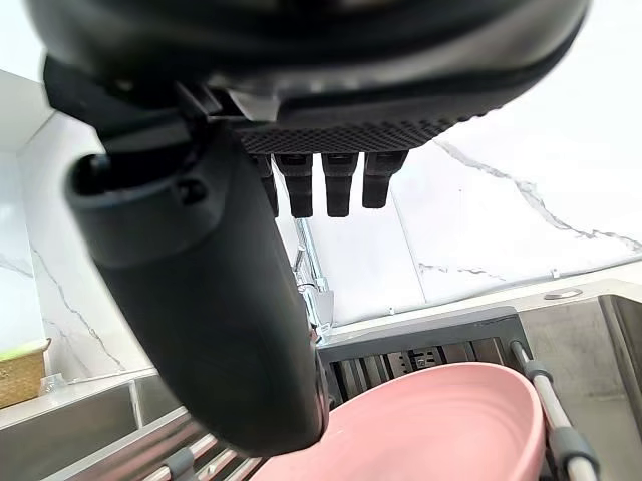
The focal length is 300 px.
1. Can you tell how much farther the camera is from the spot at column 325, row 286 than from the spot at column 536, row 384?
32.0 centimetres
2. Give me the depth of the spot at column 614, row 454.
22.3 centimetres
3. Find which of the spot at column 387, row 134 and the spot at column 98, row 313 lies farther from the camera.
the spot at column 98, row 313
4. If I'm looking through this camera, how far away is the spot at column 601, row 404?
23.2 centimetres
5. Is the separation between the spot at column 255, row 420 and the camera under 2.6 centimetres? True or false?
false
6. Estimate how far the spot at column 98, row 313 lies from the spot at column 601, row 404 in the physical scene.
100.8 centimetres
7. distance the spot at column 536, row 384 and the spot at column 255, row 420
15.2 centimetres
